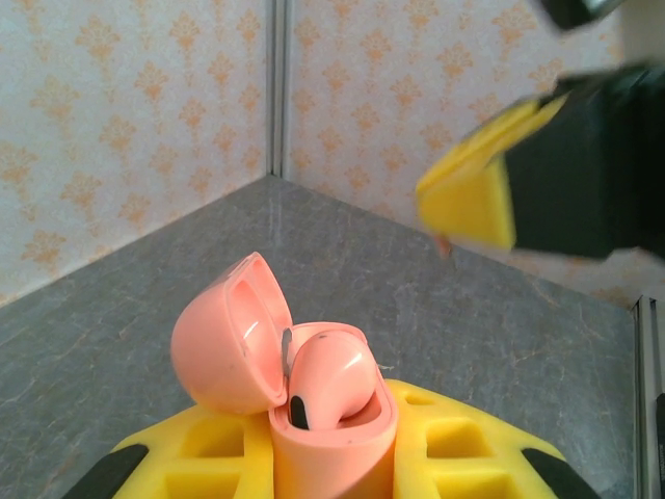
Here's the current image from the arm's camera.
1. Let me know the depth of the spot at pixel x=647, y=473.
40.0 cm
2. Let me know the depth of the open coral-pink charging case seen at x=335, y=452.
5.7 cm
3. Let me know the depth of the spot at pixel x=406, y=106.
71.1 cm
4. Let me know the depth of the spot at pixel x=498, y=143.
15.7 cm
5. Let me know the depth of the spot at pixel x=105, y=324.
50.2 cm
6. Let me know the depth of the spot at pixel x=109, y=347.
47.4 cm
